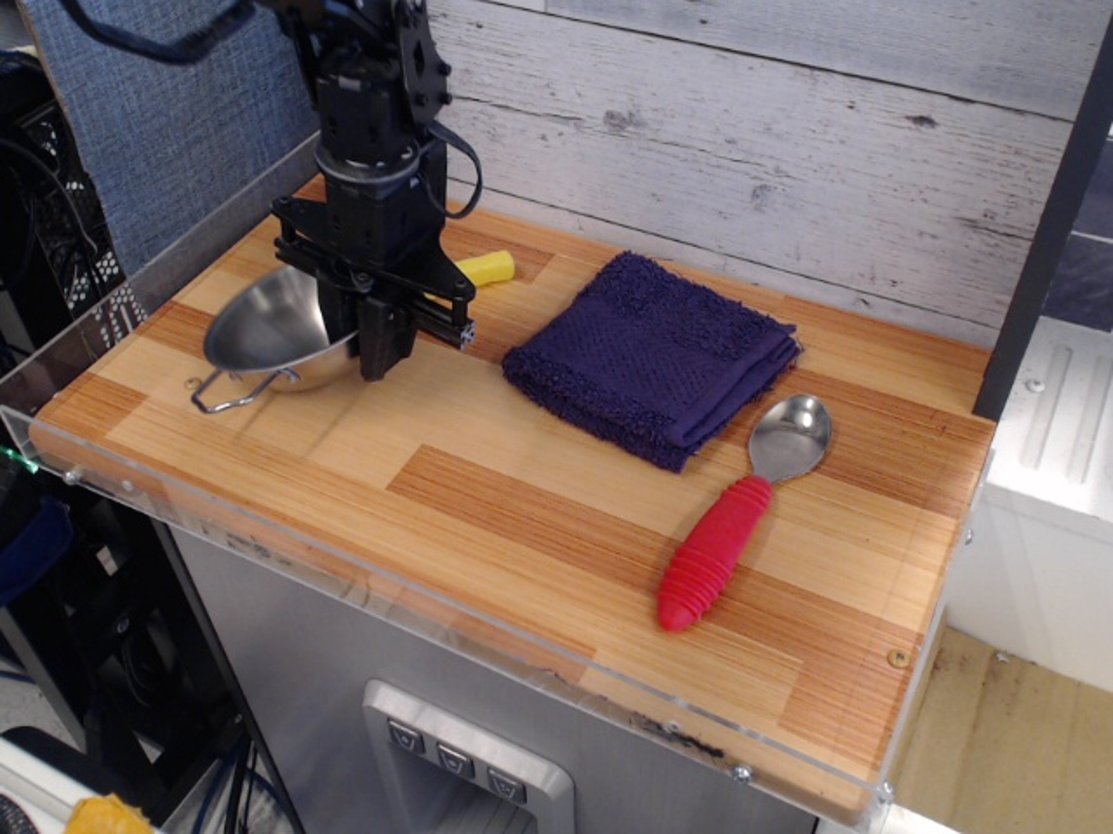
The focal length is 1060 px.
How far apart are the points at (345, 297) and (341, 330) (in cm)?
1.7
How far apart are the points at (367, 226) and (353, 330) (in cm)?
7.0
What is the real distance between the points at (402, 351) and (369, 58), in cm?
13.7
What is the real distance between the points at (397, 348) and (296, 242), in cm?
6.5
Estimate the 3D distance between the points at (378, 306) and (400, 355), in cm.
4.7
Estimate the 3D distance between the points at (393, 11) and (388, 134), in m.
0.050
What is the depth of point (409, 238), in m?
0.446
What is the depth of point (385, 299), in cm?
44.2
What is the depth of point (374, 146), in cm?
40.1
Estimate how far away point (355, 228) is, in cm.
42.8
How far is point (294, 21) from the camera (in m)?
0.378
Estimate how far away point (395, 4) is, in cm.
36.1
